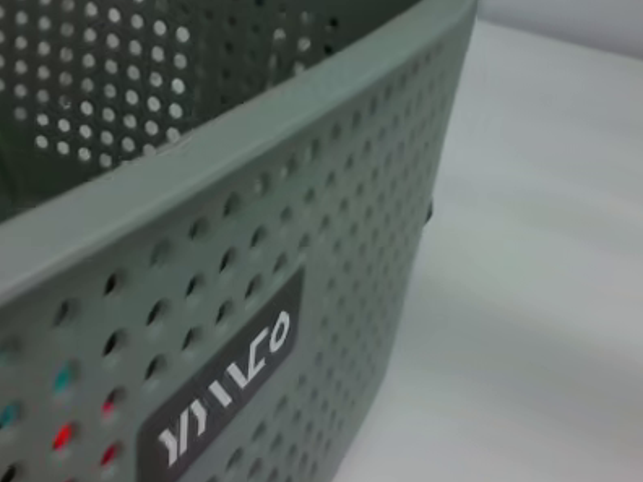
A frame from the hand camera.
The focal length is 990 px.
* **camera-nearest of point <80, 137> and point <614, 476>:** Point <614, 476>
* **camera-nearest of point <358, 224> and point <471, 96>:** Point <358, 224>
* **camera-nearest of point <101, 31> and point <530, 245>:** Point <101, 31>
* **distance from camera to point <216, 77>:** 0.37m
